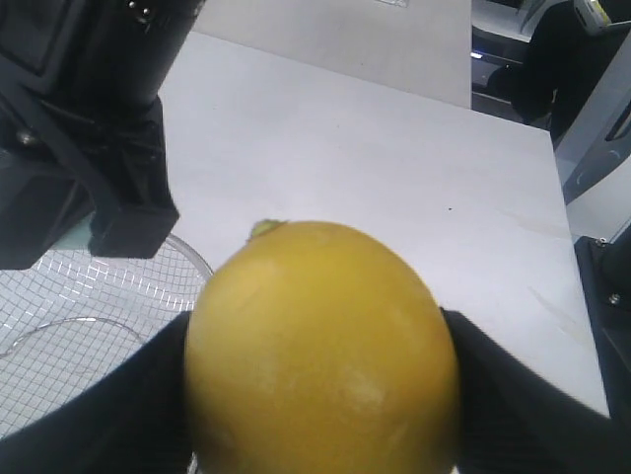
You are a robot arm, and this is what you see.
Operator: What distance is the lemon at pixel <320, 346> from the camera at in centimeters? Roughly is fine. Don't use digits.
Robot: Eight centimetres
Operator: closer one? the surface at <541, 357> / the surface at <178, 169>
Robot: The surface at <541, 357>
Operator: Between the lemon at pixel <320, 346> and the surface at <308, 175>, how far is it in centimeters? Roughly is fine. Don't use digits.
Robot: Forty centimetres
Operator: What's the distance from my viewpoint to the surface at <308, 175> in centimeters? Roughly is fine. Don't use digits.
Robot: Forty-eight centimetres
